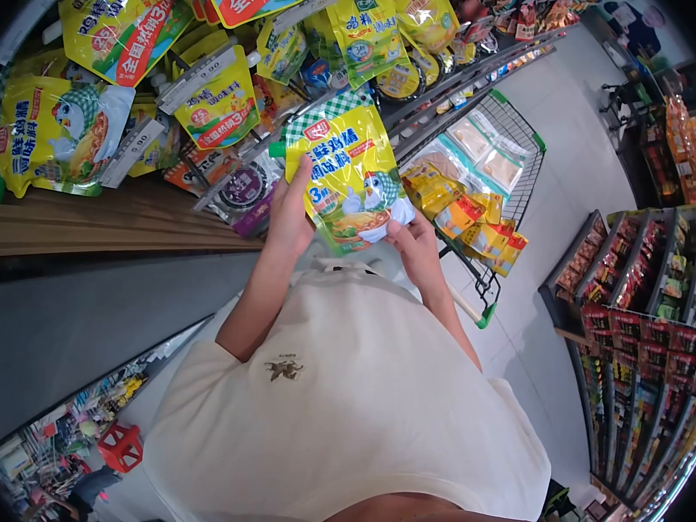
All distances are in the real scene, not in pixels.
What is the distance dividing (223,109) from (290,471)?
454 mm

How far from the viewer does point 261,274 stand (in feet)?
1.18

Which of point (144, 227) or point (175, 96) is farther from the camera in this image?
point (144, 227)

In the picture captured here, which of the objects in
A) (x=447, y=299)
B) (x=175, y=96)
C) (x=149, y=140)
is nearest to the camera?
(x=175, y=96)

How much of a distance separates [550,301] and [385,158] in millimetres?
2469

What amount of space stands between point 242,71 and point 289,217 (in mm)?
234

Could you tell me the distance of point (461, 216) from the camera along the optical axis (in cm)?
83.6

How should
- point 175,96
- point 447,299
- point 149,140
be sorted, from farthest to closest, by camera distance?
point 447,299, point 149,140, point 175,96

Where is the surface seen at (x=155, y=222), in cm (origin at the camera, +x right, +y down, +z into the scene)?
(-40.7, -8.4, 45.5)

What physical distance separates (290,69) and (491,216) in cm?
75.9

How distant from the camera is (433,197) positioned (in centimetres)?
82.6

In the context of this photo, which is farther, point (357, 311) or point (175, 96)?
point (357, 311)

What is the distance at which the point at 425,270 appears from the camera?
391 mm

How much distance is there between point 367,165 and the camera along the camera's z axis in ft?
1.06

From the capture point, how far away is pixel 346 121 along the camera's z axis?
0.971ft

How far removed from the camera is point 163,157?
0.41 meters

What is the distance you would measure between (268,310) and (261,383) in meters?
0.19

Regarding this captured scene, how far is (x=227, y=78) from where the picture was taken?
286 mm

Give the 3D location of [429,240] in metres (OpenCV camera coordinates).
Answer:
(0.125, -0.031, 0.394)

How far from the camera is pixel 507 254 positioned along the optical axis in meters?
0.78

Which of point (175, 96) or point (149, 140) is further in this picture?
point (149, 140)

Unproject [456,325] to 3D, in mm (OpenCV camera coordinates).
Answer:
(185, 109, 418)

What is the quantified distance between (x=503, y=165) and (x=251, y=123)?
108.6 cm
